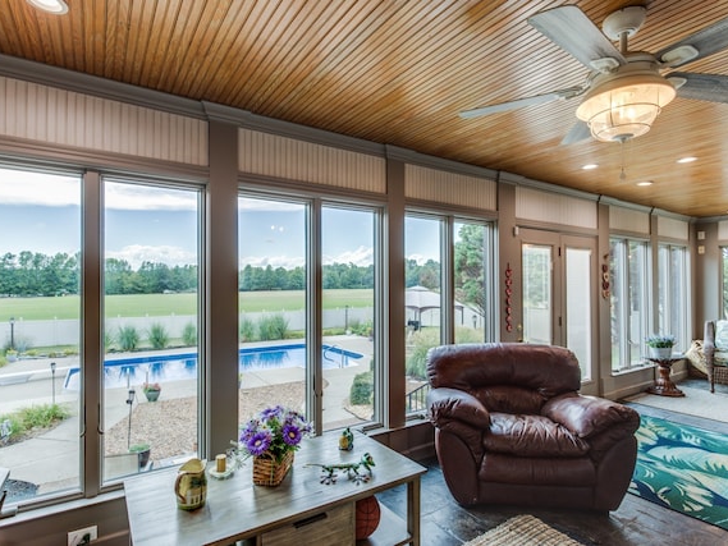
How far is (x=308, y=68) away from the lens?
2.28m

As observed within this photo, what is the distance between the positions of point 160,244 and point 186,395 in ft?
3.44

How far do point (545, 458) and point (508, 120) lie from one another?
2392 millimetres

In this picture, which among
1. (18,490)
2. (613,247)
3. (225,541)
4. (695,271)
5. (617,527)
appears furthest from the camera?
(695,271)

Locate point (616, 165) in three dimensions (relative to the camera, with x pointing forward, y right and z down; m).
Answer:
(4.18, 2.58, -1.10)

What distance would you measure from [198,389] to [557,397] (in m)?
2.81

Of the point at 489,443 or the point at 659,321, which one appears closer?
the point at 489,443

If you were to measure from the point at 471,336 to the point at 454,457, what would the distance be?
1.70 meters

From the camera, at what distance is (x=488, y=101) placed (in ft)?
8.87

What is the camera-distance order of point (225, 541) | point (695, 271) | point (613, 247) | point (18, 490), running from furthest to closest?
point (695, 271)
point (613, 247)
point (18, 490)
point (225, 541)

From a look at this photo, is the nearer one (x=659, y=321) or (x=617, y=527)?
(x=617, y=527)

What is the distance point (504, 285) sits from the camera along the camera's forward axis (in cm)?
442

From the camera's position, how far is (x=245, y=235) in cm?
301

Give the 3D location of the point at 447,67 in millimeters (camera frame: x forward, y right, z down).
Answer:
(2262, 464, -1158)

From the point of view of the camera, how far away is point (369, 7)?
1758 mm

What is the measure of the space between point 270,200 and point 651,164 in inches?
149

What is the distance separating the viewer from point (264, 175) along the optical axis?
2.95 m

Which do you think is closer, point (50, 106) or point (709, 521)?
point (50, 106)

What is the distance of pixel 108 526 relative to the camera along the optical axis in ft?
7.57

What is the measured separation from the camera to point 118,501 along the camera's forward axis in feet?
7.67

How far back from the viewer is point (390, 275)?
358cm

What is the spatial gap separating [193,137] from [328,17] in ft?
4.39

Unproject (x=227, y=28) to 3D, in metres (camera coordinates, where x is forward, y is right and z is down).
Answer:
(1.89, -0.65, -1.16)
